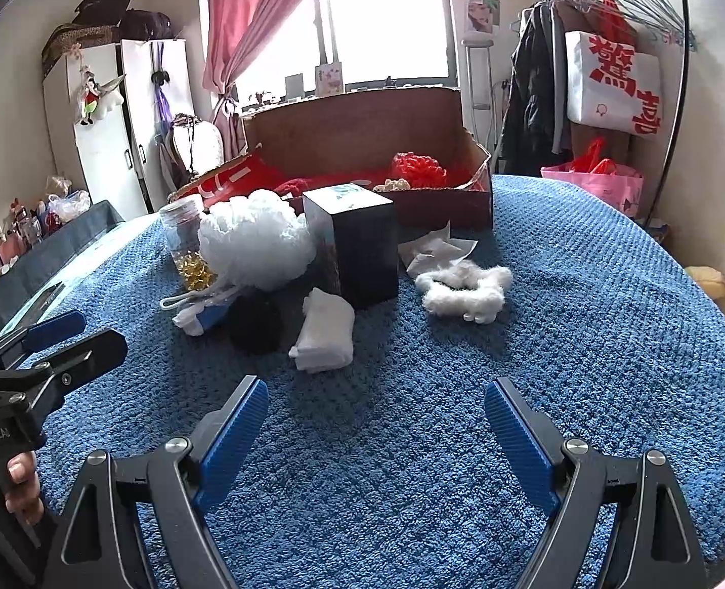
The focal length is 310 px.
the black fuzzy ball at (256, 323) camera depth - 168 millimetres
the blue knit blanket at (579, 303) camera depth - 173 millimetres
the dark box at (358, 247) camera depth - 180 millimetres
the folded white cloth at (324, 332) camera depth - 157 millimetres
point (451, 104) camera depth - 404 millimetres
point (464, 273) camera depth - 204 millimetres
